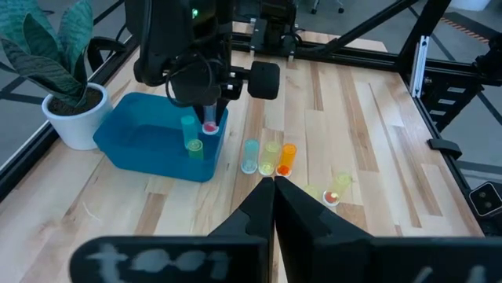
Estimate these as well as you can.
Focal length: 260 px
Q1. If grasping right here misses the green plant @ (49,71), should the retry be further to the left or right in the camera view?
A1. left

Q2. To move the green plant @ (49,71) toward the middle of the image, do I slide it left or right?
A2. right

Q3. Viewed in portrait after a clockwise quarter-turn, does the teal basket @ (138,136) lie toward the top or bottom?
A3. top

